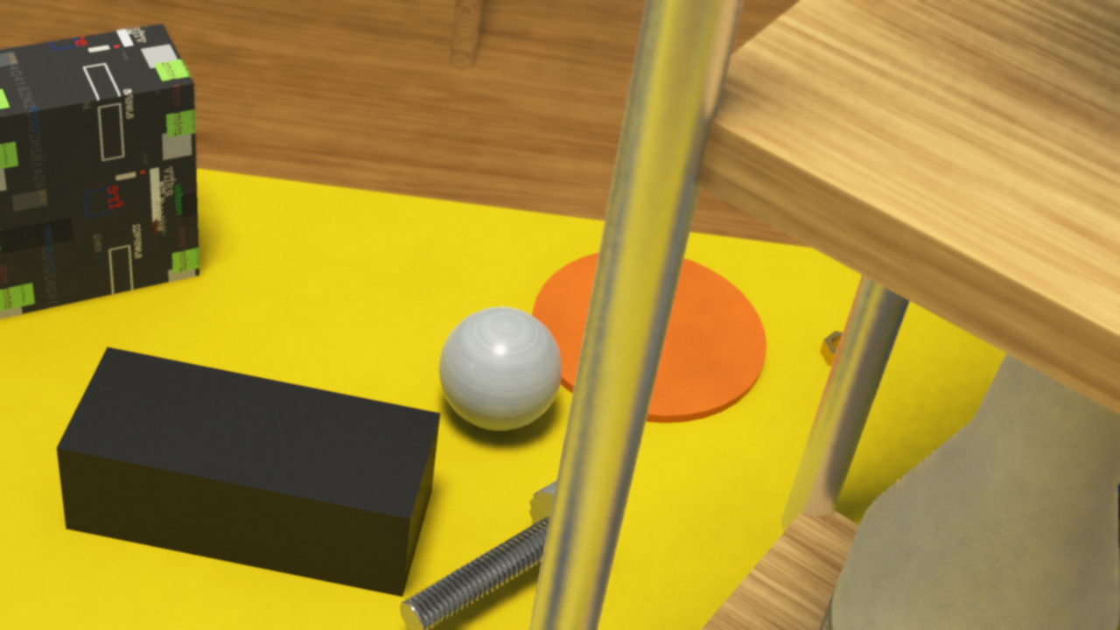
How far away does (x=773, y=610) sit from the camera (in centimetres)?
54.5

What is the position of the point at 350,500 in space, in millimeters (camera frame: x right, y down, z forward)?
(-64, 56, 525)

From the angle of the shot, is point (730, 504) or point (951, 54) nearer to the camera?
point (951, 54)

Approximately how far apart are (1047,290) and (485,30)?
5.696ft

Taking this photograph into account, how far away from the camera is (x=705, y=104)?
294 millimetres

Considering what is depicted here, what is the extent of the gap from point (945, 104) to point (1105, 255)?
4.3 centimetres

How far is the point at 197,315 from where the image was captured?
2.062 feet

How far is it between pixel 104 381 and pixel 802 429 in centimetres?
24.6

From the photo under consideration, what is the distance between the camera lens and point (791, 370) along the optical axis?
0.646 metres

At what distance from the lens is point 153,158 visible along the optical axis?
59.6cm

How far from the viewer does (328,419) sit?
547 mm

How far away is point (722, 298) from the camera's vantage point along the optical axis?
66.4 centimetres

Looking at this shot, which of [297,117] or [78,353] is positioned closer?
[78,353]

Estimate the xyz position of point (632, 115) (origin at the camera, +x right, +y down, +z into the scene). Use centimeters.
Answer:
(1.3, -3.5, 29.9)

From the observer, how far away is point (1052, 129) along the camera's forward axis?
0.309 metres

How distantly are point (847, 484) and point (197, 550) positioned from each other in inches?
8.86
